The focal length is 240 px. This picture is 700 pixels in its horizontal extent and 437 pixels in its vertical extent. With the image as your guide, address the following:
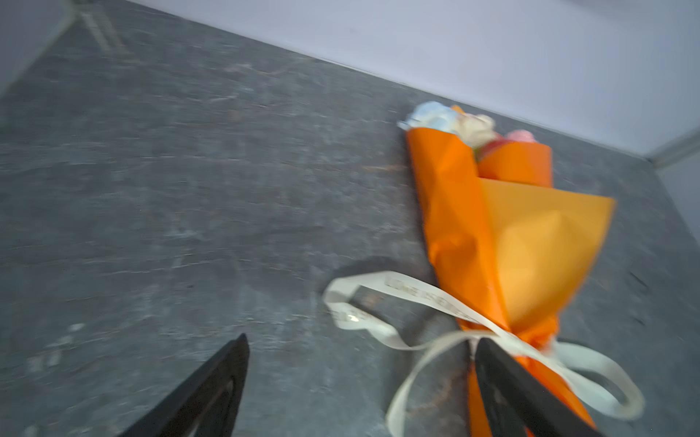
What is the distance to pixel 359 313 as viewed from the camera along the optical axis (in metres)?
0.26

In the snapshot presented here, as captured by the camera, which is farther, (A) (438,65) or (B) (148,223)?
(A) (438,65)

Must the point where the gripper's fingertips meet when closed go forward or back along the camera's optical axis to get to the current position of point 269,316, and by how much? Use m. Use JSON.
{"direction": "forward", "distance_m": 0.148}

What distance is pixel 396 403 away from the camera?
23.9cm

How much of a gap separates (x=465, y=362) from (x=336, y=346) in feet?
0.48

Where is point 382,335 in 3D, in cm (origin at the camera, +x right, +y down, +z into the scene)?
(3.0, 11.9, 26.0)

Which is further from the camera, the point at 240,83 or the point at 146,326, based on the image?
the point at 240,83

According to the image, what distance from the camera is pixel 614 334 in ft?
1.12

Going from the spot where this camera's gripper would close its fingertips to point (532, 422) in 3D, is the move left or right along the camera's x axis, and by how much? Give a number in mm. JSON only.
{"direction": "right", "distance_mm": 48}

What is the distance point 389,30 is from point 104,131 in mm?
409

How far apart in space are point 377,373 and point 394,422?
0.133ft

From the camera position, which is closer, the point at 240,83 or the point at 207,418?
the point at 207,418

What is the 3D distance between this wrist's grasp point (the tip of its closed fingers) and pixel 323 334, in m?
0.17

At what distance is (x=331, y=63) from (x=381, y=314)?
1.265ft

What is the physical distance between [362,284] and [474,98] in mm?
423

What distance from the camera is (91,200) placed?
243 mm

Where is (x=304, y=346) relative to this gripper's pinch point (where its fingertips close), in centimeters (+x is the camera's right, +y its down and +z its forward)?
(-4.7, 6.9, 14.5)

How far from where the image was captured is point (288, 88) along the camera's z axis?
0.37 m

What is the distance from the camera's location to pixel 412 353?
0.860 ft

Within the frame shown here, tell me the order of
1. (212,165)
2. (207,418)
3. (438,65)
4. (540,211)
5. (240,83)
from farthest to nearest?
(438,65)
(240,83)
(212,165)
(540,211)
(207,418)

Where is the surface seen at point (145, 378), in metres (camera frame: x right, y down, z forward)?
(-0.170, 0.124, 0.200)

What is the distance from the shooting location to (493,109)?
499 millimetres

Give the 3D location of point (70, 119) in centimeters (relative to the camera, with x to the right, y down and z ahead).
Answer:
(-31.1, -9.7, 27.0)

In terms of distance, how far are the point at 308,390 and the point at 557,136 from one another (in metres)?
0.64

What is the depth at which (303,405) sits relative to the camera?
22.0 centimetres

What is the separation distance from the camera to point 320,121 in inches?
14.29

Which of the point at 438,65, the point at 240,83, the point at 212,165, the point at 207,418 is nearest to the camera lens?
the point at 207,418
